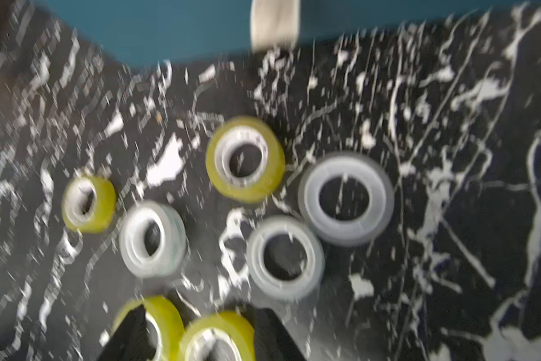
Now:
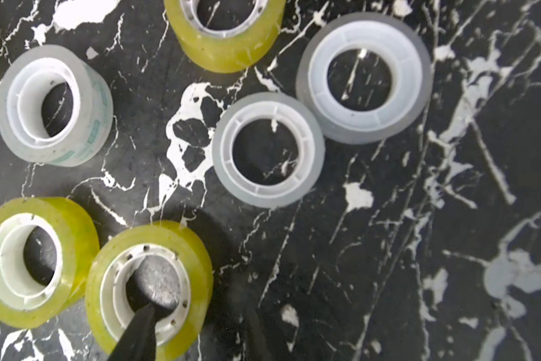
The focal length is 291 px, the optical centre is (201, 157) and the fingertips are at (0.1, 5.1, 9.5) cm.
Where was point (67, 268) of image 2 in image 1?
[165, 348]
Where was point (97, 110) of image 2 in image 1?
[175, 238]
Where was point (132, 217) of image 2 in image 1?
[204, 309]
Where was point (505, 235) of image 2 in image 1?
[494, 313]
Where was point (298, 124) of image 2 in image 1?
[302, 236]
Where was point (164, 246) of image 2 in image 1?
[223, 331]
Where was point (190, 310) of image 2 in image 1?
out of view
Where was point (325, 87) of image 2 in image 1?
[318, 207]
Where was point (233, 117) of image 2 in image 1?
[258, 234]
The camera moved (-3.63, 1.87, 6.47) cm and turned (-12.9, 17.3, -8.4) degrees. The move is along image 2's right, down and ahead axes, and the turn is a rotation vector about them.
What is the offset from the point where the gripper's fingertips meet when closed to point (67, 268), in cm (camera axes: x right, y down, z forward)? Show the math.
In image 1: (165, 348)
Lens distortion: small
Without the rotation = (165, 348) rotated by (12.9, -17.3, 8.4) degrees = (56, 265)
Parallax in x = 56 - 67 = -11 px
Pixels from centre = 56 - 201 = -145 px
Depth = (focal length × move right - pixels from centre × move ahead) / parallax = (291 × (-3.63) - (-145) × 6.47) / (-11) = (-1056.33 - (-938.15)) / (-11) = -118.18 / (-11) = 10.7 cm
Right of the camera ≈ -4.9 cm
Down from the camera ≈ 3.8 cm
From the fingertips = (right, down, depth) - fingertips = (-4.9, 3.8, 10.7) - (0.1, 5.1, 9.5) = (-5.0, -1.3, 1.2) cm
Between the fingers? no
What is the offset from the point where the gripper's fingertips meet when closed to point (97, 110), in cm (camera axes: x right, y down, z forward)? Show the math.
In image 1: (175, 238)
Lens distortion: small, but non-square pixels can throw off triangulation
Depth by eye ≈ 12.4 cm
Right of the camera = (x - centre x) × depth / focal length = (97 - 201) × 12.4 / 291 = -4.4 cm
Down from the camera = (y - centre y) × depth / focal length = (110 - 157) × 12.4 / 291 = -2.0 cm
From the fingertips = (right, down, depth) - fingertips = (-4.4, -2.0, 12.4) - (0.1, 5.1, 9.5) = (-4.5, -7.1, 2.9) cm
Between the fingers? no
